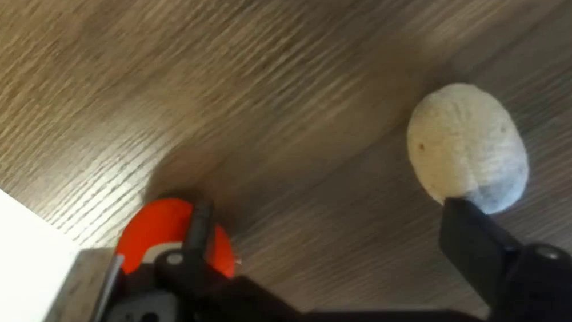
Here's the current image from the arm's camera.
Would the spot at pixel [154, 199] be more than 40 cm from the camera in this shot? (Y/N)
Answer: N
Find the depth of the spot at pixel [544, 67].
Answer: 16.0 cm
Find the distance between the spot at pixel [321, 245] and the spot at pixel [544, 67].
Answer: 11.6 cm
